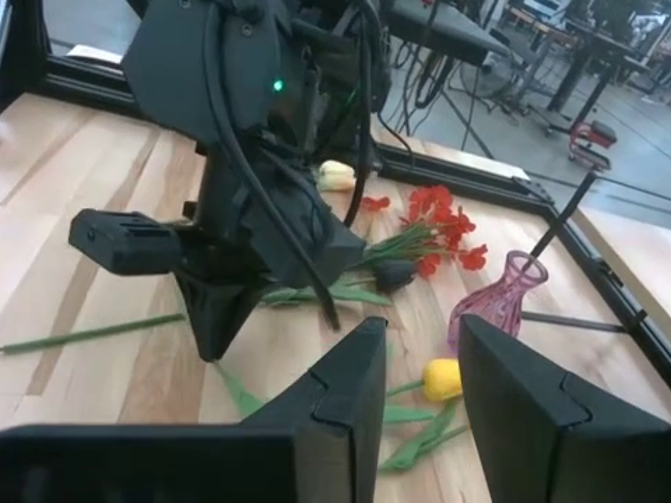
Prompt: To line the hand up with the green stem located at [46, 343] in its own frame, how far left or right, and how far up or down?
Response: The in-plane displacement from the gripper axis to the green stem located at [46, 343] amounts to 22.9 cm left and 10.2 cm down.

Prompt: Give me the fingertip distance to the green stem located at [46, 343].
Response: The fingertips are 29.7 cm from the green stem located at [46, 343].

